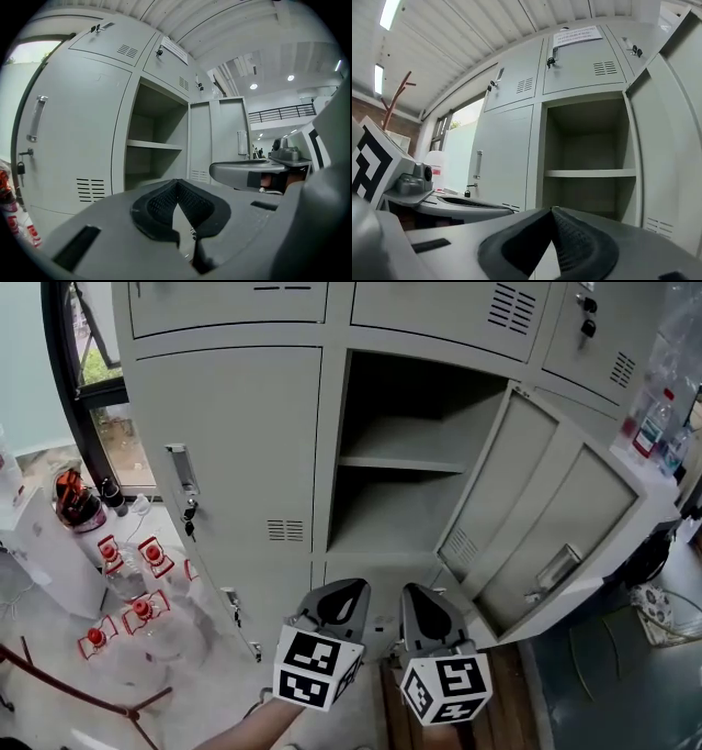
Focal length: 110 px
more distant of point x=536, y=136 / point x=470, y=81: Point x=470, y=81
distance between point x=536, y=136 and point x=470, y=81: 7.3 ft
closer one (point x=476, y=74, point x=566, y=179): Point x=566, y=179
distance point x=477, y=88 to point x=462, y=115: 2.6 ft
camera depth of point x=462, y=115: 8.1 ft
